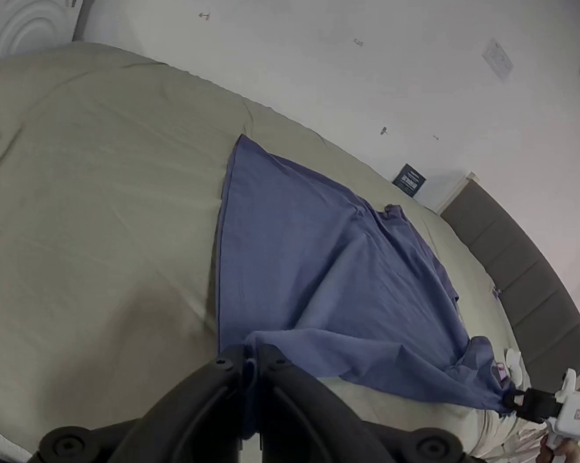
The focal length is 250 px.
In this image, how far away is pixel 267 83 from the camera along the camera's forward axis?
984mm

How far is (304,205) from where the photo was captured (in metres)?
0.416

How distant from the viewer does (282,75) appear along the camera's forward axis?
3.165ft

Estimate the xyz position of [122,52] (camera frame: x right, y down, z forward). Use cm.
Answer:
(-64.4, -74.9, 68.1)

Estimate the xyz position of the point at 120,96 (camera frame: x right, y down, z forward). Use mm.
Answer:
(-338, -289, 385)

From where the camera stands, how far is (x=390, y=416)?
22.0 centimetres

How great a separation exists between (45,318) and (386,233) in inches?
22.82

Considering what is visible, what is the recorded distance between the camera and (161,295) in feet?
0.606

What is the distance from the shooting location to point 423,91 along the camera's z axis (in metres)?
1.004

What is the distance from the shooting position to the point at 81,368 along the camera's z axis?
10.9cm

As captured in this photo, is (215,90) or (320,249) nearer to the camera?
(320,249)

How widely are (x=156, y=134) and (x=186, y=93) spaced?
1.087 feet

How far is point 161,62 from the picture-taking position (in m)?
0.785

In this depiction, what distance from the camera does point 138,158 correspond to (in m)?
0.286

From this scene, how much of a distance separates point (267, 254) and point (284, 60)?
3.283 ft

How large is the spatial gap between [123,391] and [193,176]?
277mm

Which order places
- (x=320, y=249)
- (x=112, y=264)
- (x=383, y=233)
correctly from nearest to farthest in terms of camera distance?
(x=112, y=264)
(x=320, y=249)
(x=383, y=233)

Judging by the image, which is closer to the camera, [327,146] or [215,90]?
[215,90]

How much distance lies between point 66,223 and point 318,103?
1.110m

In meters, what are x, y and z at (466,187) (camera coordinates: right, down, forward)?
(1.017, -0.250, 1.199)

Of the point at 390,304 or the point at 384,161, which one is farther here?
the point at 384,161

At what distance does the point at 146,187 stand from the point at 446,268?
0.801 metres

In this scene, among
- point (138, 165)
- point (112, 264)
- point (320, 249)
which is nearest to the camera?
point (112, 264)
